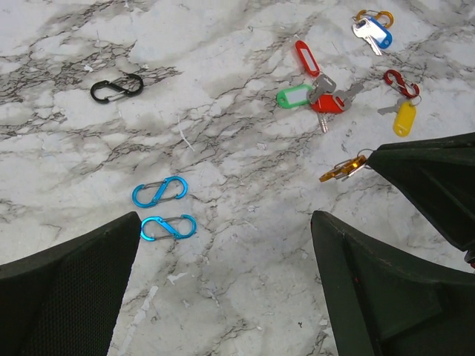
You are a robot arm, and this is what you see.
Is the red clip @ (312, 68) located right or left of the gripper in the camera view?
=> right
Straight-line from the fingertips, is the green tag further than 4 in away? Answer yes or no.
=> yes
